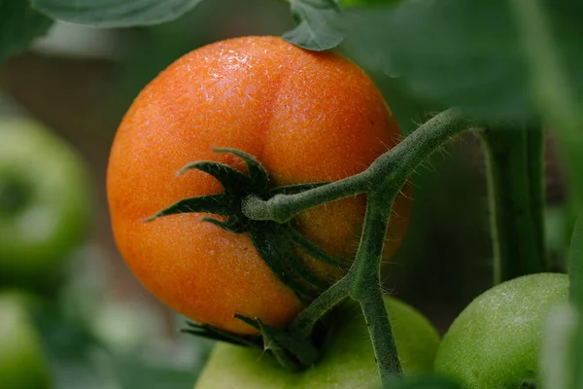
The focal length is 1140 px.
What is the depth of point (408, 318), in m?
0.310
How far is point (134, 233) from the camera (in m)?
0.285
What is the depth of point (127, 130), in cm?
28.8
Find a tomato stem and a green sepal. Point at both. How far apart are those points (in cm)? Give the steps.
Tomato stem: pixel (367, 178), depth ~ 25.7 cm
Green sepal: pixel (198, 206), depth ~ 26.7 cm
Offset across the image ~ 4.0 cm
Depth offset = 26.7 - 25.7 = 1.0 cm
Distance = sqrt(offset across the image**2 + depth offset**2) = sqrt(4.0**2 + 1.0**2) = 4.1 cm
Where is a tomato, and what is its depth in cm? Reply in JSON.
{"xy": [258, 124], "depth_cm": 27.5}
